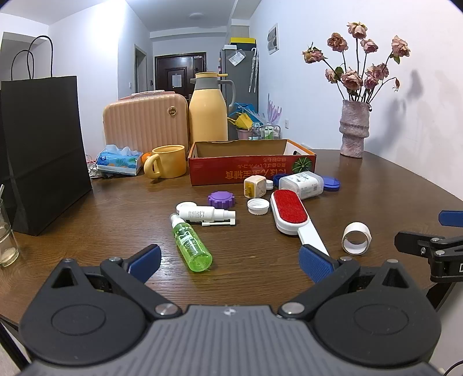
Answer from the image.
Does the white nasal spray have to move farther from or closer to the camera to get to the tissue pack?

farther

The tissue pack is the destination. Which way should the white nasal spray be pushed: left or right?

left

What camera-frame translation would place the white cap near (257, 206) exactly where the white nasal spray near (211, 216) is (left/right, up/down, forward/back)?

3.2 inches to the left / 0.5 inches down / 1.3 inches back

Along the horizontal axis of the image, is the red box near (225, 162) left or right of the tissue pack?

right

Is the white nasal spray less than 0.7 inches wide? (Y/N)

N

